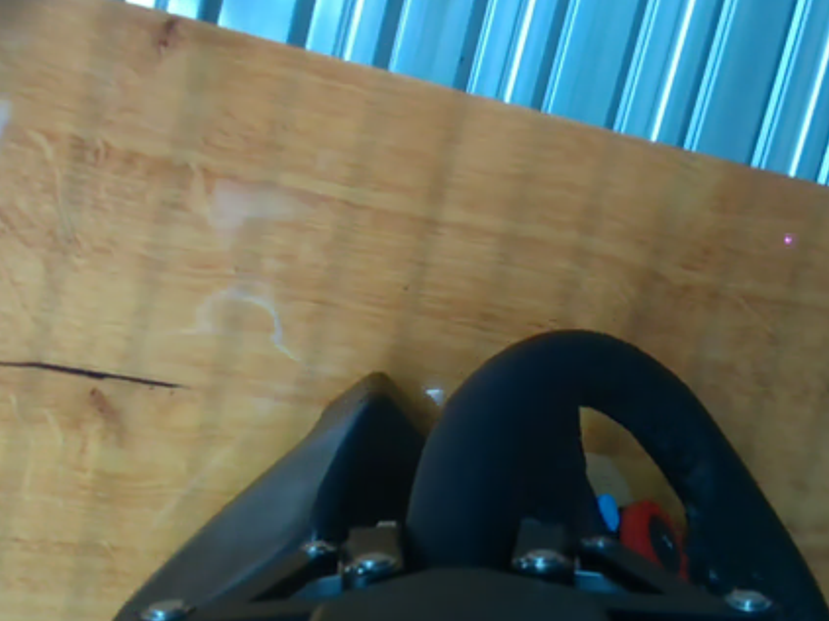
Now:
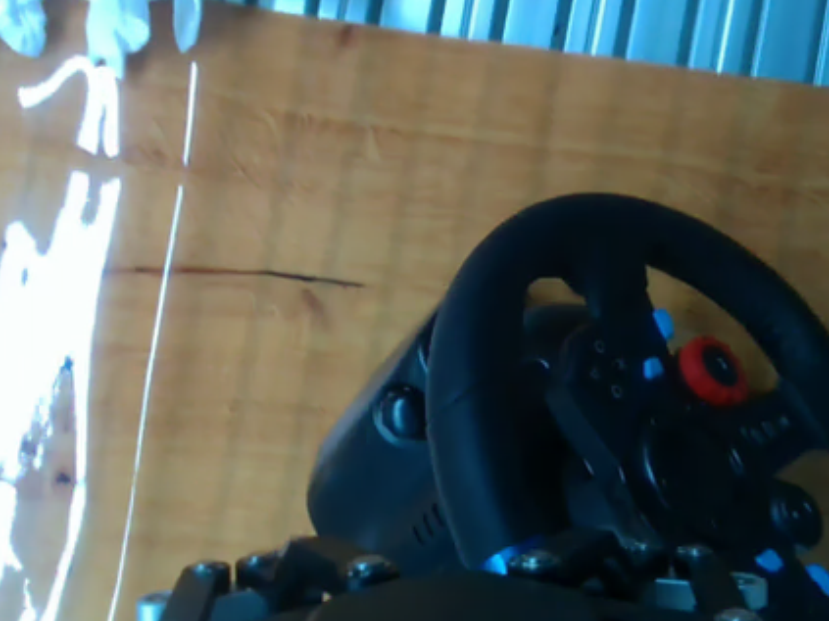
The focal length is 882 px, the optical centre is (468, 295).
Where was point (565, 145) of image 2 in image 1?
[462, 218]
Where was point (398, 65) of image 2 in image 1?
[244, 85]
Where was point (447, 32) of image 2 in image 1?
[316, 46]
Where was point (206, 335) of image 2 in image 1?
out of view
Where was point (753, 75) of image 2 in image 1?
[692, 148]
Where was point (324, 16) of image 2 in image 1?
[135, 0]
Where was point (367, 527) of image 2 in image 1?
out of view
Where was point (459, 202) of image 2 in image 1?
[319, 282]
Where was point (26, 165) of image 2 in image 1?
out of view
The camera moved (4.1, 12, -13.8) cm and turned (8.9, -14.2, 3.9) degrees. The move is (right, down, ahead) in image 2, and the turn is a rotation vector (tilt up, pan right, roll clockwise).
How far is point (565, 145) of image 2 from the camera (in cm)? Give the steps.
In image 1: (462, 218)
Lens distortion: small
Corrected for the turn = (462, 218) rotated by (-8.9, 14.2, -3.9) degrees = (684, 349)
Shift in y = 349 - 145 = 204 px
Pixels from centre = 349 - 295 = 54 px
Depth = (focal length * move down - pixels from centre * move ahead) / shift = (882 * 12 - 54 * (-13.8)) / 204 = (10584 - (-745.2)) / 204 = 11329.2 / 204 = 55.5 cm
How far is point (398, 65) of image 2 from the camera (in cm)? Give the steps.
In image 1: (244, 85)
Lens distortion: small
Corrected for the turn = (244, 85) rotated by (-8.9, 14.2, -3.9) degrees = (462, 238)
Shift in y = 238 - 65 = 173 px
Pixels from centre = 238 - 295 = -57 px
Depth = (focal length * move down - pixels from centre * move ahead) / shift = (882 * 12 - (-57) * (-13.8)) / 173 = (10584 - 786.6) / 173 = 9797.4 / 173 = 56.6 cm
